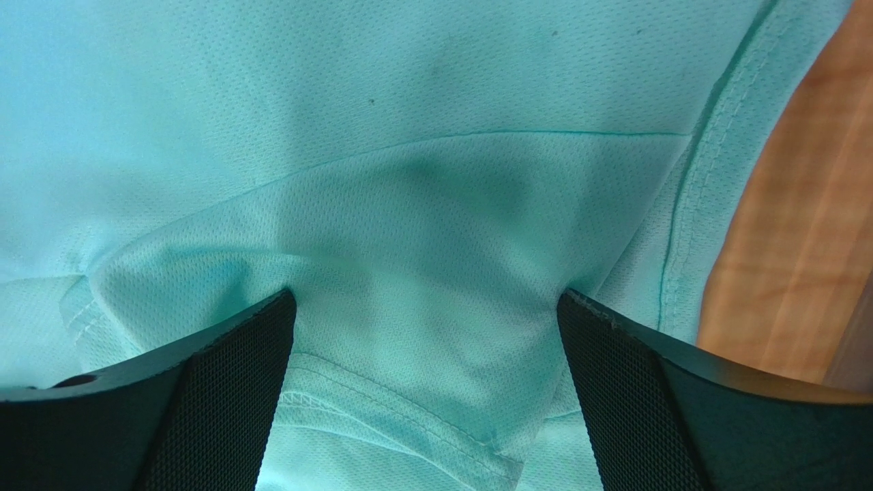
(1) How far must the fingertips go to be at the fabric @ 425,161, in cm? Reply in plain English.
Solution: From the fingertips, the distance to the fabric @ 425,161 comes to 4.5 cm.
